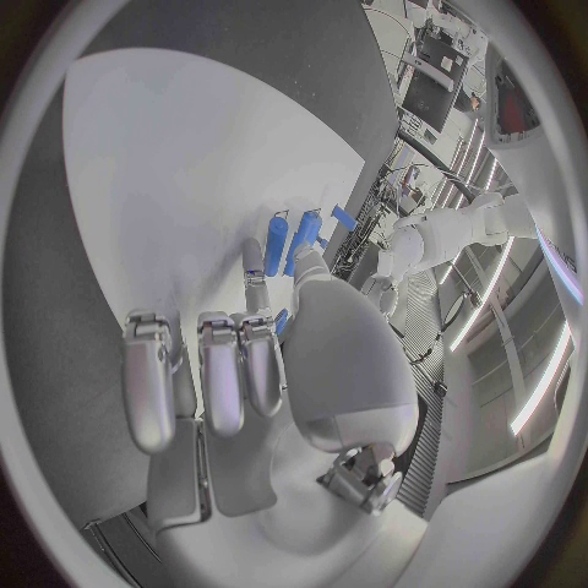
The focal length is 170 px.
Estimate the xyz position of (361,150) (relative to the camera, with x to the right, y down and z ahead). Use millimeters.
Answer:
(132, -207, 238)

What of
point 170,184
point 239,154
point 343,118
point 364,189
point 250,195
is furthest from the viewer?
point 364,189

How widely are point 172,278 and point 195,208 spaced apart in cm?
4.0

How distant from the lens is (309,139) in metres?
0.122

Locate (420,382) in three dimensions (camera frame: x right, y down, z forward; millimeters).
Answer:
(1260, 682, 1194)

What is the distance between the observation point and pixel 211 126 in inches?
2.38

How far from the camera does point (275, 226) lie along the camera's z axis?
5.34 inches

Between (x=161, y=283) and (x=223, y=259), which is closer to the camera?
(x=161, y=283)

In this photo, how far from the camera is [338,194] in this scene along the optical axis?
24.6 centimetres

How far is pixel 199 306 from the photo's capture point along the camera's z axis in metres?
0.128

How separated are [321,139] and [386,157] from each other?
52.4 centimetres

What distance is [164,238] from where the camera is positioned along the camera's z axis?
73 mm

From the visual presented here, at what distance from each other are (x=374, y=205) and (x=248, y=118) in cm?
72.3

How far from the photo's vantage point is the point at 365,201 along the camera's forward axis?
567mm

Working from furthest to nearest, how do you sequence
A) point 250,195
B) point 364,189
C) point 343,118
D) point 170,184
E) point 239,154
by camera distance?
1. point 364,189
2. point 343,118
3. point 250,195
4. point 239,154
5. point 170,184

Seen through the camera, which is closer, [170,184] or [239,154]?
[170,184]

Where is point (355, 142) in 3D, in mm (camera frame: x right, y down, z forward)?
(103, -186, 202)

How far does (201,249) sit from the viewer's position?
0.331ft

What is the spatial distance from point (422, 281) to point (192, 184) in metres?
3.304

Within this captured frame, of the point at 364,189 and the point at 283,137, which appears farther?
the point at 364,189

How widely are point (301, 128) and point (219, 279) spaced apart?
4.81 inches

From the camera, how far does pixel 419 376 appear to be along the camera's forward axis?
4.019 feet

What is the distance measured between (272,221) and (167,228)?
0.085m
